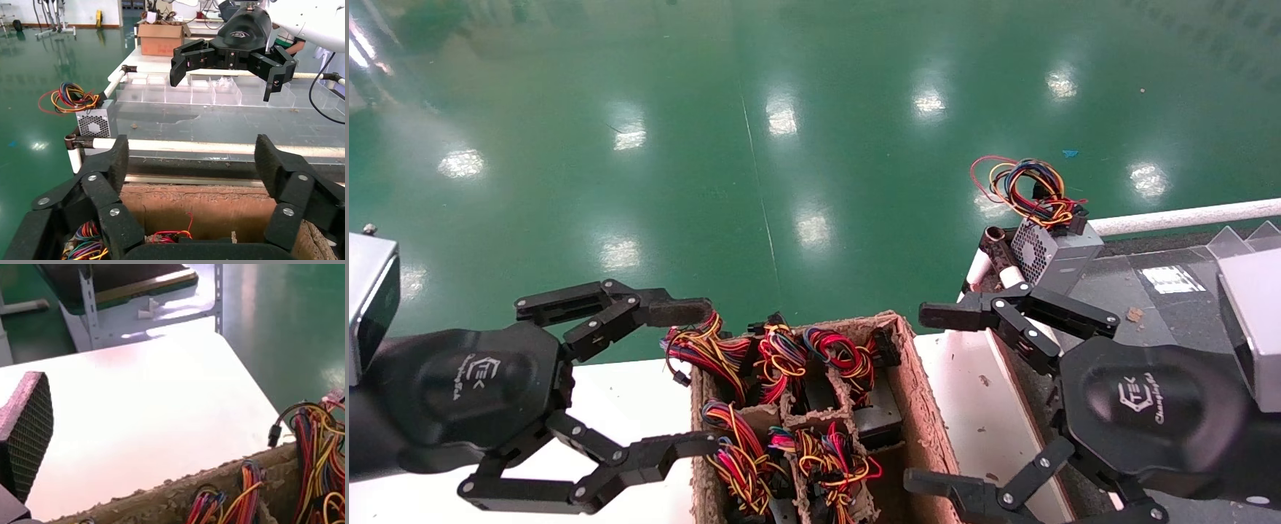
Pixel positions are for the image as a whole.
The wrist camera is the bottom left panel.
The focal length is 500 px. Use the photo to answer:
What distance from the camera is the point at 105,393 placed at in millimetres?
936

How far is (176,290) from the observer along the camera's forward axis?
5.539 feet

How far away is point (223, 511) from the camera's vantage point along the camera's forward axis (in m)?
0.427

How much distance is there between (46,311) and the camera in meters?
2.217

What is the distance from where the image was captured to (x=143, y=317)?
64.71 inches

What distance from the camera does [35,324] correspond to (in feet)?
6.960

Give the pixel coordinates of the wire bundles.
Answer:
(331, 475)

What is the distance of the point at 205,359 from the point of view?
1.008 meters

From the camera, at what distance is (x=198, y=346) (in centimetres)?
104.9

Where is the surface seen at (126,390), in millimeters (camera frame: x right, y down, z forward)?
(-87, -8, 941)

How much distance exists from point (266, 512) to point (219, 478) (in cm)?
5.1

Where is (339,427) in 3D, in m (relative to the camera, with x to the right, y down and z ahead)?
(0.156, 0.030, 0.462)
